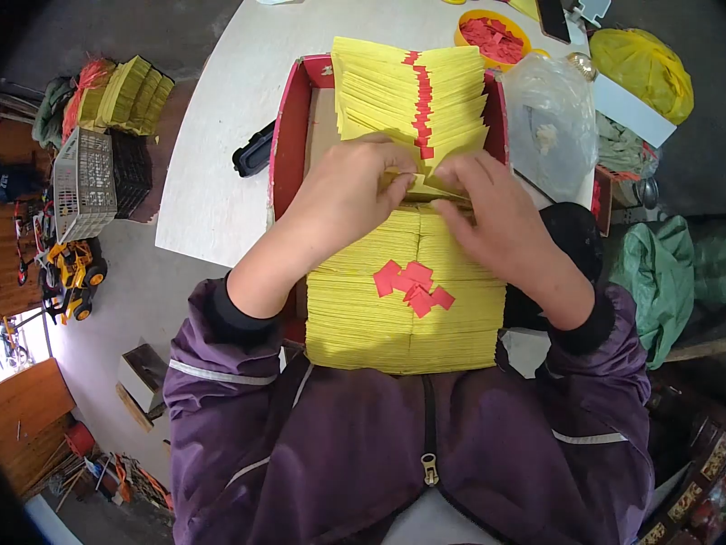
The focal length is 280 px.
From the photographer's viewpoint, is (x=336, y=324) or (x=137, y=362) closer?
(x=336, y=324)

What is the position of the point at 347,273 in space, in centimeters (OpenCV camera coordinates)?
(-1.6, 0.1, 28.4)

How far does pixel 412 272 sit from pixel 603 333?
22.4 cm

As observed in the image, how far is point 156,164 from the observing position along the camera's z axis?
3.917 feet

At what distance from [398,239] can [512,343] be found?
1204mm

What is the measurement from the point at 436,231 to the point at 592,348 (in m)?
0.219

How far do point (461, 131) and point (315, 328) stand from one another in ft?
0.895

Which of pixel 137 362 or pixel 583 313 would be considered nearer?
pixel 583 313

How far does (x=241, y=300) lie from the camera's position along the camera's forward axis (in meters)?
0.213

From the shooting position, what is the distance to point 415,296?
0.918 feet

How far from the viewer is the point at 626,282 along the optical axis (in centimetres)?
51.8

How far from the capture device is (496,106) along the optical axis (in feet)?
0.952

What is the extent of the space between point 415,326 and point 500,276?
0.345 feet

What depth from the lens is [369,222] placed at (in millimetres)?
208

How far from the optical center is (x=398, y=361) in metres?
0.295

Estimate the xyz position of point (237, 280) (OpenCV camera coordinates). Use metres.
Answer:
(-0.105, 0.006, 0.218)

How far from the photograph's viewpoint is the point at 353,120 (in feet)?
0.937

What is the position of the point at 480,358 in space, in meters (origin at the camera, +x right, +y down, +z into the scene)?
(0.132, 0.098, 0.283)

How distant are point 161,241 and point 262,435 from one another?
0.422 m

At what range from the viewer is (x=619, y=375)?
19.0cm
